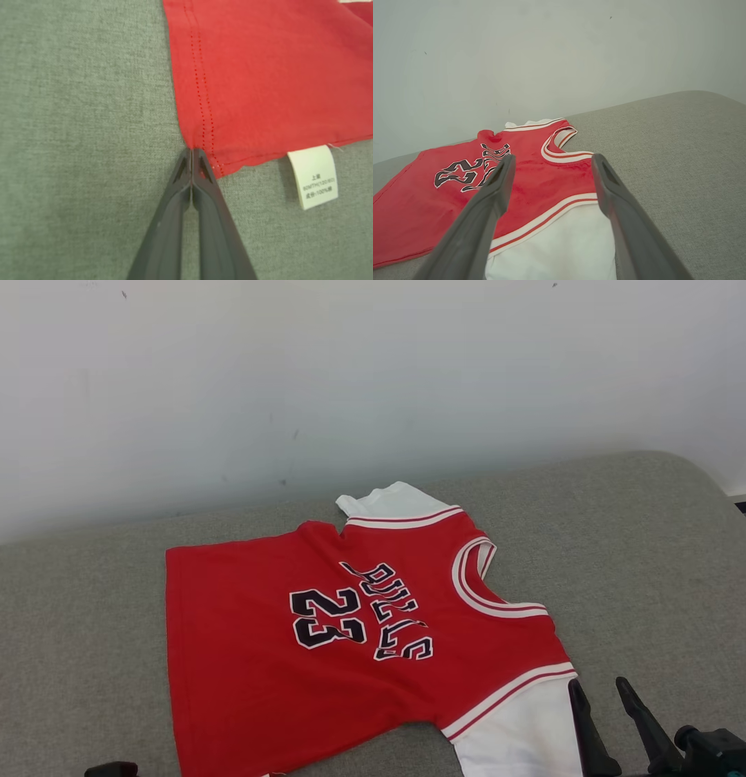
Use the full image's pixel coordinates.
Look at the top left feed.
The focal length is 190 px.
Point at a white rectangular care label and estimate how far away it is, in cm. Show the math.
Pixel: (313, 177)
Edges: (308, 148), (322, 203)
Apparent span = sqrt((322 - 308)^2 + (203 - 148)^2) = 57 px
True span: about 3.1 cm
Depth = focal length * true span / apparent span = 190 * 3.1 / 57 = 10.3 cm
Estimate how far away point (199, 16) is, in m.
0.109
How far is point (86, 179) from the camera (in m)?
0.081
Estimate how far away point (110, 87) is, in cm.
8.8
